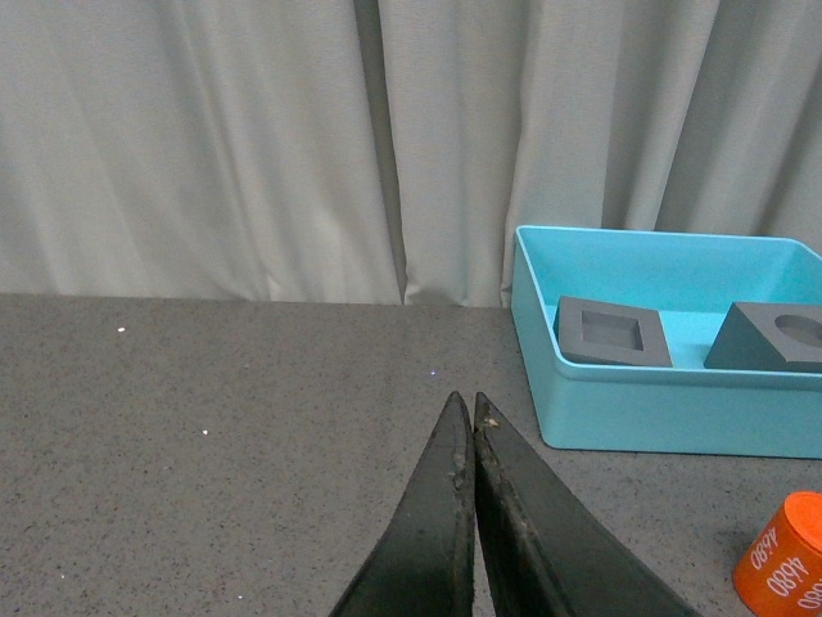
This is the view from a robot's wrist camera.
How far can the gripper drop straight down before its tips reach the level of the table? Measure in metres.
0.270m
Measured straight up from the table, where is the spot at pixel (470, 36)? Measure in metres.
0.293m
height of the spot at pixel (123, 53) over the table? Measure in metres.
0.274m
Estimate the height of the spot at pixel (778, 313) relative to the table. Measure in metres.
0.081m
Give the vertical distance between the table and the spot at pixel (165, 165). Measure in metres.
0.169m
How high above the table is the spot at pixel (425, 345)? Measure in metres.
0.000m
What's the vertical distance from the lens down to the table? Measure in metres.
0.342m
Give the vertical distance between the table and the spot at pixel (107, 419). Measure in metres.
0.000m
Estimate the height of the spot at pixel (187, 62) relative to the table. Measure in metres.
0.265m
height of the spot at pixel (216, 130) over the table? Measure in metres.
0.201m
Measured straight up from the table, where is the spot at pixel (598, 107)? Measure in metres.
0.237m
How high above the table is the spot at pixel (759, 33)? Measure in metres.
0.302m
